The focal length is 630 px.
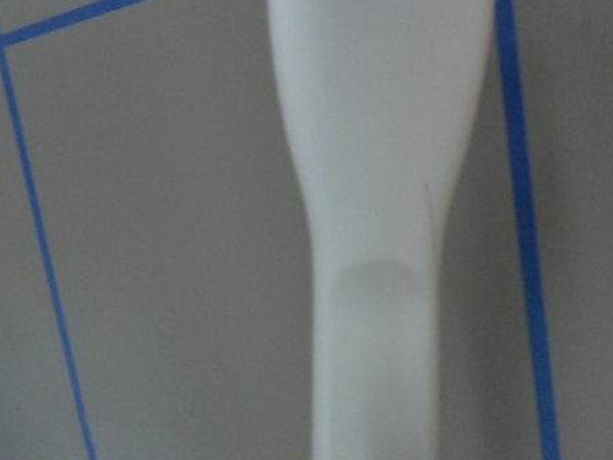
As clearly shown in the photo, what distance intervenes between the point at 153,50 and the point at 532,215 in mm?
273

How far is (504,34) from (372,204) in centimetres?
25.4

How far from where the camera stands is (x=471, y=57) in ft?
0.36

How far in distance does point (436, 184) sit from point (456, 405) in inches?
12.39

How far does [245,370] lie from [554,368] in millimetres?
216

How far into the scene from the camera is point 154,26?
1.398 ft

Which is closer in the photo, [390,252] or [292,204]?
[390,252]

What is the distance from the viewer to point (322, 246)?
11.2 centimetres

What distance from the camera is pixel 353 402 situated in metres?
0.11

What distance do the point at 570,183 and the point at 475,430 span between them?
165 mm

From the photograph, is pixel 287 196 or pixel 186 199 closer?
pixel 287 196

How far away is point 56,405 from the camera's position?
0.59 metres

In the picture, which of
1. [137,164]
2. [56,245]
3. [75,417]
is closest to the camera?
[137,164]

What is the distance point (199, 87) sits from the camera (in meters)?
0.42

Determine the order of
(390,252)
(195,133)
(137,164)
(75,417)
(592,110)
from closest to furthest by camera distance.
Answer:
1. (390,252)
2. (592,110)
3. (195,133)
4. (137,164)
5. (75,417)

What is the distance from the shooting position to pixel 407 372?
4.27 inches

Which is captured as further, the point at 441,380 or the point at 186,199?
the point at 186,199

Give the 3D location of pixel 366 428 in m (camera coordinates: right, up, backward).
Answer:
(0.010, -0.034, -0.109)

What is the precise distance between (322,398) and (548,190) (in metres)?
0.26

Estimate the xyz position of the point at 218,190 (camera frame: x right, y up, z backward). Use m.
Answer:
(-0.061, 0.028, -0.436)

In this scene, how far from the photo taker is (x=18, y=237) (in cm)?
55.6

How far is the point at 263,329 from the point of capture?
1.471 feet

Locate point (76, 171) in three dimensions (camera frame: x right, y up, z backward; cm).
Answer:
(-18.4, 4.7, -50.0)
